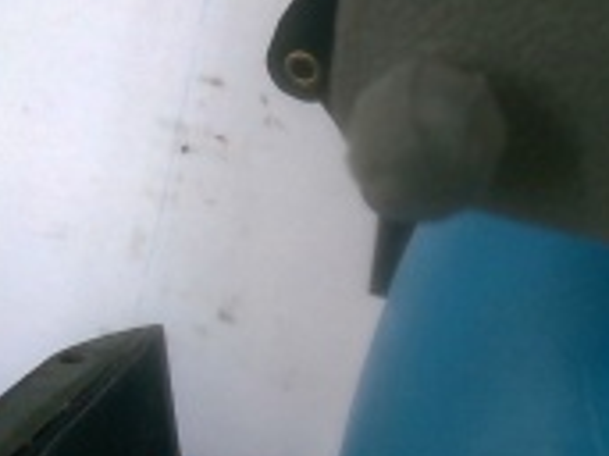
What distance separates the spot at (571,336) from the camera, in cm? 6.4 cm
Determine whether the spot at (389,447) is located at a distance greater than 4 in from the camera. no
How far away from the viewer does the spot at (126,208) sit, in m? 0.369 m
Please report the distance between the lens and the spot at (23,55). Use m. 0.370 m
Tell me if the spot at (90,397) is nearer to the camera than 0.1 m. yes
